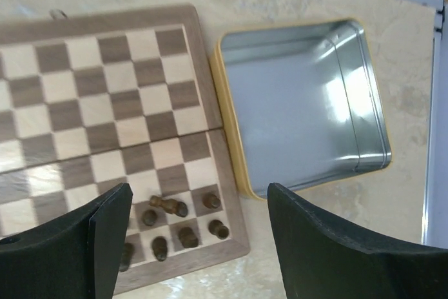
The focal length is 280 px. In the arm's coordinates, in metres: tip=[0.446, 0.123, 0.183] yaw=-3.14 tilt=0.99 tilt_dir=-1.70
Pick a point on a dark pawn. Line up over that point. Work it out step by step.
Dark pawn: at (159, 245)
Going straight down, the gripper lands at: (172, 185)
Error right in the image ≈ -0.013 m
Error up in the image ≈ -0.061 m
Image right, in the arm's axes = (cos(yaw), sin(yaw)) = (cos(-3.14), sin(-3.14)) = (-1.000, -0.002)
Image up, in the arm's axes = (-sin(yaw), cos(yaw)) = (0.002, -1.000)
Move = error right × image right + error up × image up = -0.013 × (-1.000, -0.002) + (-0.061) × (0.002, -1.000) = (0.013, 0.061) m
Goal = tip + move = (0.446, 0.123) + (0.013, 0.061) = (0.459, 0.184) m
Distance to move = √(0.013² + 0.061²) = 0.062 m
Already lined up (within 0.02 m)? 0.062 ≥ 0.02, so no
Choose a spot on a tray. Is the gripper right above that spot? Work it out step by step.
Tray: at (294, 77)
Going straight down, the gripper lands at: (172, 185)
Error right in the image ≈ 0.157 m
Error up in the image ≈ 0.138 m
Image right, in the arm's axes = (cos(yaw), sin(yaw)) = (cos(-3.14), sin(-3.14)) = (-1.000, -0.002)
Image up, in the arm's axes = (-sin(yaw), cos(yaw)) = (0.002, -1.000)
Move = error right × image right + error up × image up = 0.157 × (-1.000, -0.002) + 0.138 × (0.002, -1.000) = (-0.157, -0.138) m
Goal = tip + move = (0.446, 0.123) + (-0.157, -0.138) = (0.289, -0.015) m
Distance to move = √((-0.157)² + (-0.138)²) = 0.209 m
Lined up (within 0.02 m)? 0.209 ≥ 0.02, so no
